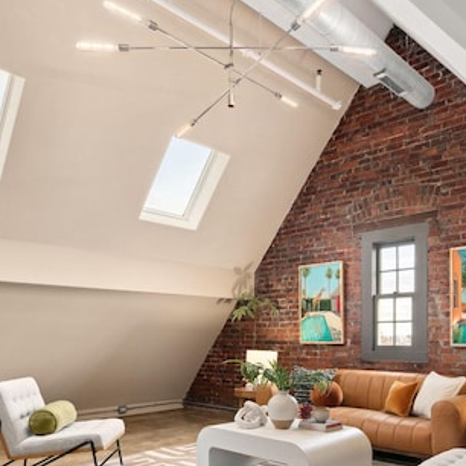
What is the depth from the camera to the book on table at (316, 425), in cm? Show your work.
Opposite edges: (296, 425), (342, 426)
Actual span across the line of sight ≈ 39.6 cm
Span in pixels = sqrt((342 - 296)^2 + (426 - 425)^2) = 46 px
Focal length ≈ 540 px
Distance = focal length * actual span / span in pixels = 540 * 39.6 / 46 = 464.9 cm
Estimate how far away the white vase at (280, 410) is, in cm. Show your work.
Opposite edges: (282, 390), (282, 429)
Actual span across the line of sight ≈ 33.3 cm
Span in pixels = 429 - 390 = 39 px
Distance = focal length * actual span / span in pixels = 540 * 33.3 / 39 = 461.1 cm
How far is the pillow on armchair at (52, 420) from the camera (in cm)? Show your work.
Opposite edges: (28, 428), (75, 407)
Actual span across the line of sight ≈ 42.9 cm
Span in pixels = sqrt((75 - 28)^2 + (428 - 407)^2) = 51 px
Distance = focal length * actual span / span in pixels = 540 * 42.9 / 51 = 454.2 cm
